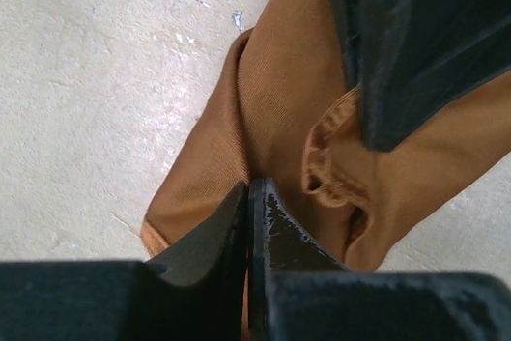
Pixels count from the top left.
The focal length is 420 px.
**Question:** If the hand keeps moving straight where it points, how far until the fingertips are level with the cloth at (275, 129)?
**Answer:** 2.1 cm

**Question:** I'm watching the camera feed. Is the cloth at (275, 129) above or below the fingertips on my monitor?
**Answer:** above

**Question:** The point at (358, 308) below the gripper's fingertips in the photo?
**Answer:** yes

